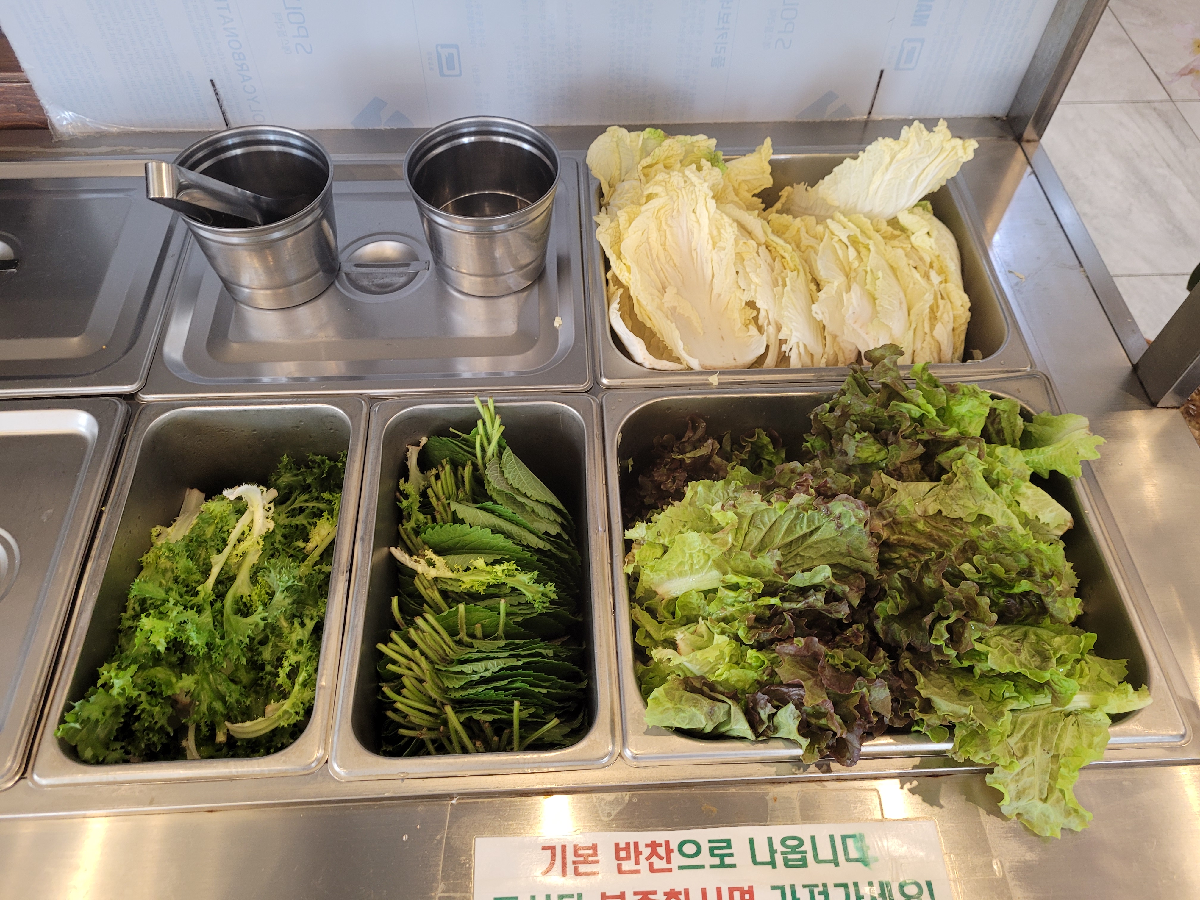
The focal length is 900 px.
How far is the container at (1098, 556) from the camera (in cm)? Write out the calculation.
Edges: (605, 567), (1199, 567)
True size ≈ 42.1 cm
Apparent size = 1199 − 605 = 594 px
Depth = focal length × true size / apparent size = 900 × 42.1 / 594 = 63.8 cm
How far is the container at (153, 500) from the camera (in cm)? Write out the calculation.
Edges: (199, 402), (199, 779)
True size ≈ 26.2 cm
Apparent size = 779 − 402 = 377 px
Depth = focal length × true size / apparent size = 900 × 26.2 / 377 = 62.5 cm
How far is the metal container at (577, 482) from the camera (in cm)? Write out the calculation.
Edges: (461, 398), (461, 777)
True size ≈ 26.3 cm
Apparent size = 777 − 398 = 379 px
Depth = focal length × true size / apparent size = 900 × 26.3 / 379 = 62.5 cm
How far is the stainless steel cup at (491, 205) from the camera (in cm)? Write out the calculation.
Edges: (482, 116), (482, 296)
True size ≈ 14.1 cm
Apparent size = 296 − 116 = 180 px
Depth = focal length × true size / apparent size = 900 × 14.1 / 180 = 70.5 cm
